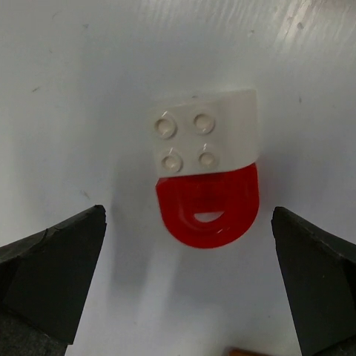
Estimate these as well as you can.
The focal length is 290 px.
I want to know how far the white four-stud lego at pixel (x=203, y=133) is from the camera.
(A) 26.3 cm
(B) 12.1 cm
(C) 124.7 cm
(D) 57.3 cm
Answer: B
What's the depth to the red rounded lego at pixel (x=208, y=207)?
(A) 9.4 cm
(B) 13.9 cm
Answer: B
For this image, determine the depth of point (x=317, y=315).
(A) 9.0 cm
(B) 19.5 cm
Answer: A
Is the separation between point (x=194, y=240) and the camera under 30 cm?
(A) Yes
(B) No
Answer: A
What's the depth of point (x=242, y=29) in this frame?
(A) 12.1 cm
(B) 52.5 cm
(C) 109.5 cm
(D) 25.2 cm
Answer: A
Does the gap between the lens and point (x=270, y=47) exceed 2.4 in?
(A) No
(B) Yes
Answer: B
